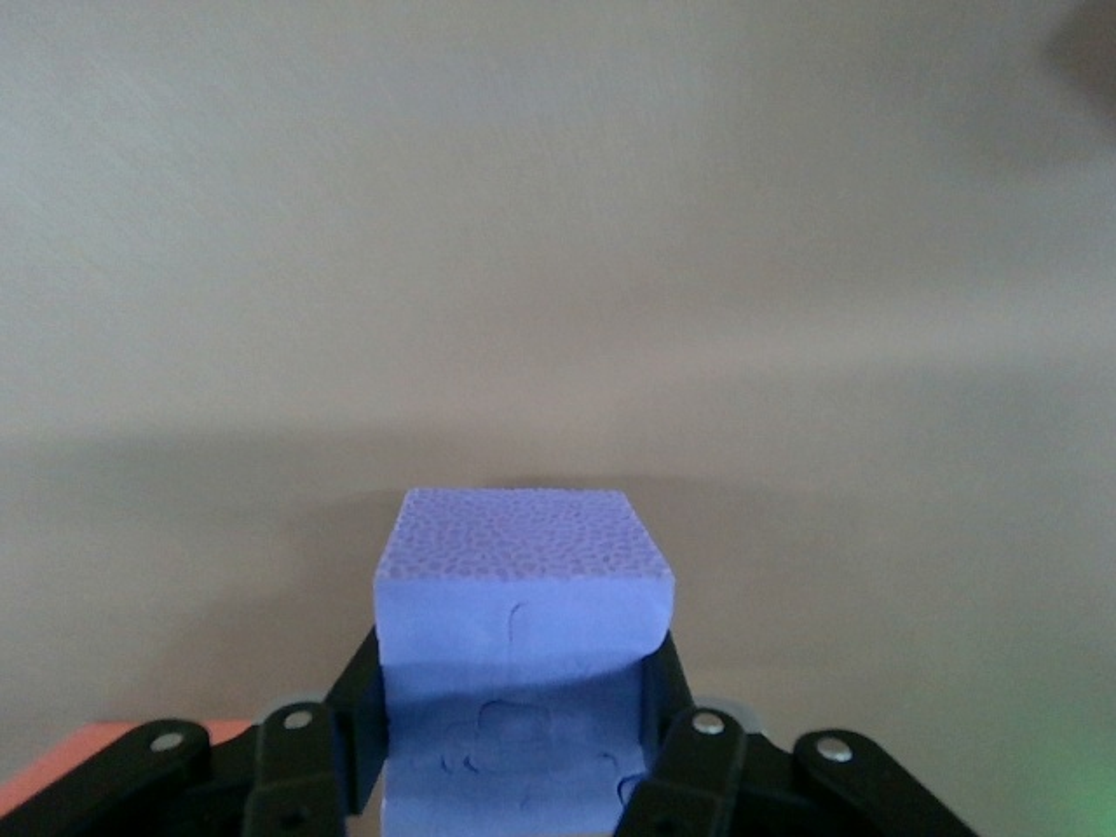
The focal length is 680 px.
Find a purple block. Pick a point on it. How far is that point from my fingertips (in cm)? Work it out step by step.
Where the fingertips would meet: at (521, 681), depth ≈ 16.4 cm
Purple block: at (525, 600), depth ≈ 13.1 cm
Forward = object depth - fingertip depth = 13.1 - 16.4 = -3.3 cm
Right of the fingertips ≈ 0.3 cm
Down from the fingertips ≈ -2.8 cm
Total distance = √(forward² + right² + down²) = √((-3.3)² + 0.3² + (-2.8)²) = 4.3 cm
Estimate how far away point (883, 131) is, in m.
0.199
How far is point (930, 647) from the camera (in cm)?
23.7
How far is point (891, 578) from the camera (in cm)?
23.0
